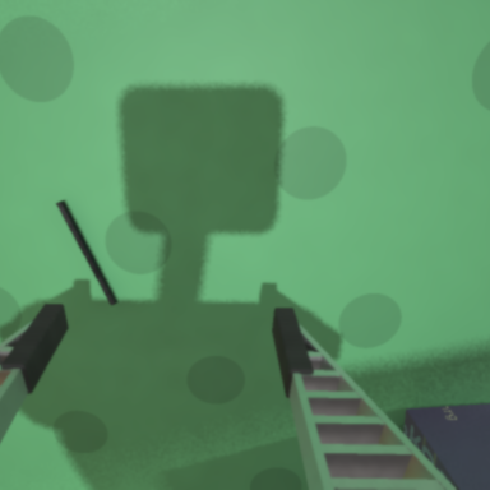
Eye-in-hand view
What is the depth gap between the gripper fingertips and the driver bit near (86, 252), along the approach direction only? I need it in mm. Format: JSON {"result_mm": 21}
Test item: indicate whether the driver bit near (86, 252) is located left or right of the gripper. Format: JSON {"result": "left"}
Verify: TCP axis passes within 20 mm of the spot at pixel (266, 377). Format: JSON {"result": false}
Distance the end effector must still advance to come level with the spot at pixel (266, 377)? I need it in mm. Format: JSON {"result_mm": 17}
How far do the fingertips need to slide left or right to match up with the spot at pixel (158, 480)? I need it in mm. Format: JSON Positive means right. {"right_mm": -11}
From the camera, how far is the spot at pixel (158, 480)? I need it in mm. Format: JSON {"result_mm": 149}
